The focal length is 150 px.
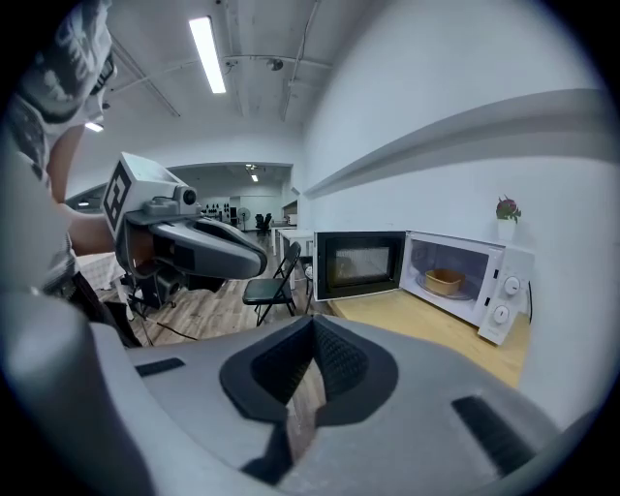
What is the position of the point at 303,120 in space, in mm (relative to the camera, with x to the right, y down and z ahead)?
(-166, -2664, 2574)

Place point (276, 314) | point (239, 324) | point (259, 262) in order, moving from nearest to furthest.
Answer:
point (259, 262), point (239, 324), point (276, 314)

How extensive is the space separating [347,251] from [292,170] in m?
2.936

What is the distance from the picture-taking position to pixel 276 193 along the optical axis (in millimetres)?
4809

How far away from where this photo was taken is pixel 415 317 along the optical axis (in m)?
0.385

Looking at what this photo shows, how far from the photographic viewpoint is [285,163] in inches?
109.79

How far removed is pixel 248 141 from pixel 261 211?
8.026 feet

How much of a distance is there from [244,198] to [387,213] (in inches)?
183.95

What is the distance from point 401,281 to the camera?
0.539 metres

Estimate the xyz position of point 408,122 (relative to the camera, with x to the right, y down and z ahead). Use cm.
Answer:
(50.5, -64.0, 54.5)

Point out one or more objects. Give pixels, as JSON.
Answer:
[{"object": "container", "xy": [443, 281]}]

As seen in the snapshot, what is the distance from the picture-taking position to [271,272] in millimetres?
2573

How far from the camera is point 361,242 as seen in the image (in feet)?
1.591

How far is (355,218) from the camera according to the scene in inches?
56.07

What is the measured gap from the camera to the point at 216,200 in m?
4.231

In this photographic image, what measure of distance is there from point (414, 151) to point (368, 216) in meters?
0.626

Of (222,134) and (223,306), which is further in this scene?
(222,134)

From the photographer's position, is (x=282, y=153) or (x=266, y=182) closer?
(x=282, y=153)
